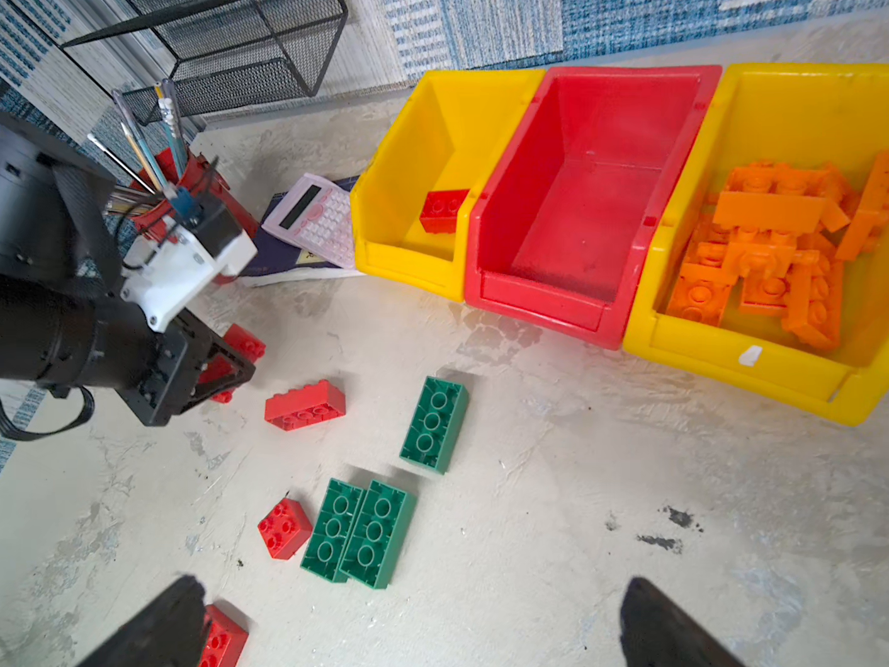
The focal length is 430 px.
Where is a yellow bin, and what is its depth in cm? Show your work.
Location: (389, 145)
Opposite edges: (394, 280), (471, 71)
Size in pixels = √((471 − 394)² + (280 − 71)²) = 223 px
True size ≈ 18.5 cm
Distance = focal length × true size ÷ size in pixels = 430 × 18.5 ÷ 223 = 35.7 cm
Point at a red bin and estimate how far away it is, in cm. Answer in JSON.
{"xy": [600, 161], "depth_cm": 37.2}
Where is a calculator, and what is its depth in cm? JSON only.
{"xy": [320, 218], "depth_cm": 46.0}
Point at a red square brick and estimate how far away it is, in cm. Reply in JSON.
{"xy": [285, 526], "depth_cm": 33.5}
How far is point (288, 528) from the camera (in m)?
0.335
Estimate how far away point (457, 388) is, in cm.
32.9
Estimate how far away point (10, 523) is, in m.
0.504
